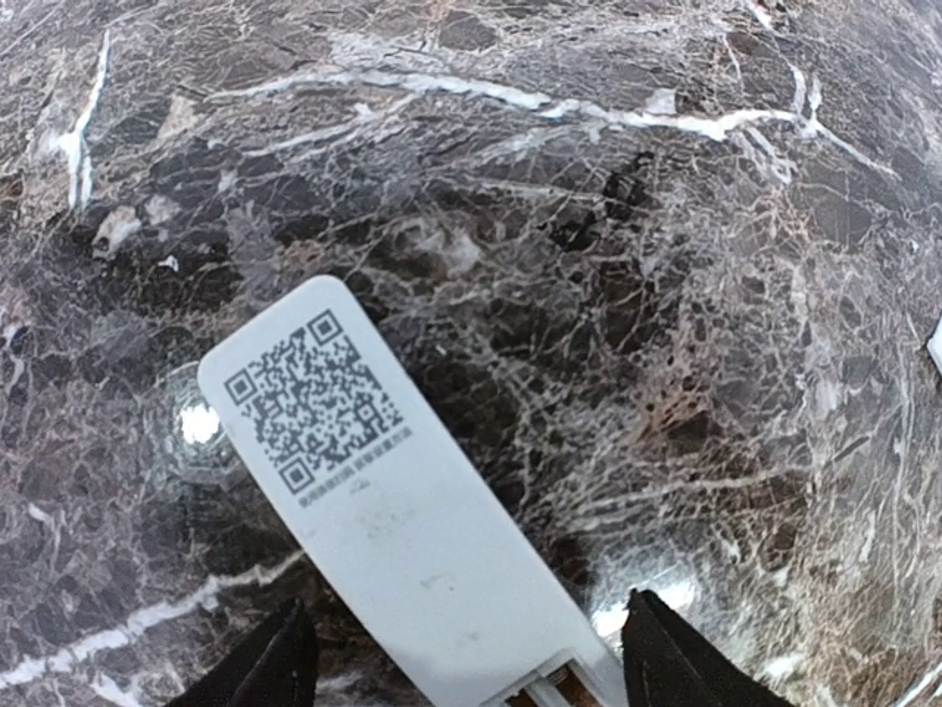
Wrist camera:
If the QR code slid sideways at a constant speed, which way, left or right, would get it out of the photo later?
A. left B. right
B.
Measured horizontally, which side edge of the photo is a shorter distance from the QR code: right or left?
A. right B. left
B.
